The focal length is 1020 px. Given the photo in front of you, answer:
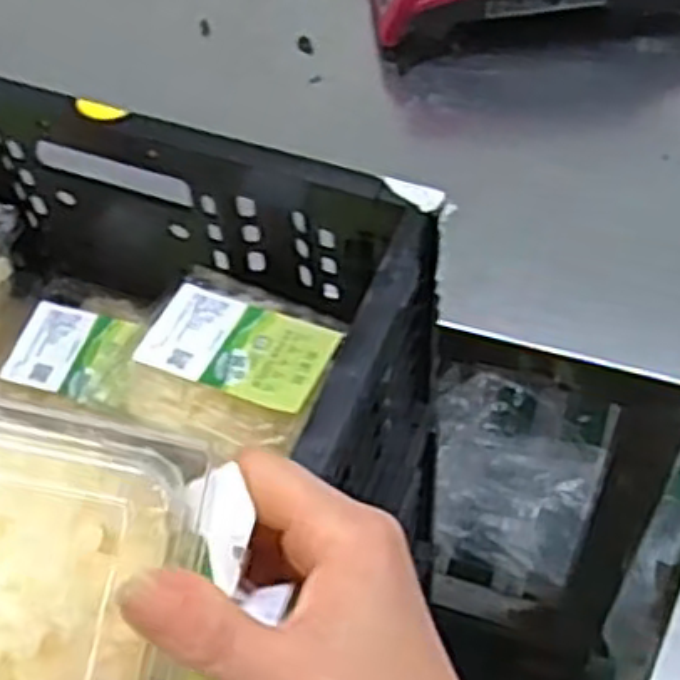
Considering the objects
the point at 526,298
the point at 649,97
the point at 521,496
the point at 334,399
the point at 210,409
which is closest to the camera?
the point at 334,399

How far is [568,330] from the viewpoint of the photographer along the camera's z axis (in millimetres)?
731

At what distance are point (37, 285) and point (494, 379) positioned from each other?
2.523ft

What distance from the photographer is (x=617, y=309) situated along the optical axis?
740mm

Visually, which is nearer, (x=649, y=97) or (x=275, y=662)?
(x=275, y=662)

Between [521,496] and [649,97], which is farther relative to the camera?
[521,496]

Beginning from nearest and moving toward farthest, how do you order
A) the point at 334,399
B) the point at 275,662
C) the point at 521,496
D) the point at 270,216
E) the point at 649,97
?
1. the point at 275,662
2. the point at 334,399
3. the point at 270,216
4. the point at 649,97
5. the point at 521,496

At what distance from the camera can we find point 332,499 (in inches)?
12.37

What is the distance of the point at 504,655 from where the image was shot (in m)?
1.28

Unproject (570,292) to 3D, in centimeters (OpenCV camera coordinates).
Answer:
(17.1, -3.6, 75.3)

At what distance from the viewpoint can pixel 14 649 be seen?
0.956 feet

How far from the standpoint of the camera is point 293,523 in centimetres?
31.1

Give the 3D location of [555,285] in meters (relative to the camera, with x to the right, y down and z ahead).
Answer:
(0.160, -0.041, 0.757)

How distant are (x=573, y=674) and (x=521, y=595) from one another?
0.430 ft

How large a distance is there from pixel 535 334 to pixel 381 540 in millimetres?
448

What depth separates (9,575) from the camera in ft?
0.94

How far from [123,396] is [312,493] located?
27.3 centimetres

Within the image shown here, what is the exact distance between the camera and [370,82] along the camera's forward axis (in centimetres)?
87.6

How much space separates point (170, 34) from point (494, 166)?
32.6 cm

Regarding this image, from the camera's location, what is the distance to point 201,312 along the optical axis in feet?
1.89

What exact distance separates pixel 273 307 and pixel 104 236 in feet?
0.51

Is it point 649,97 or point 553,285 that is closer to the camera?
point 553,285

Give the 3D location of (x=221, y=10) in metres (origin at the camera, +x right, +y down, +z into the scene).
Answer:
(-0.110, -0.305, 0.927)
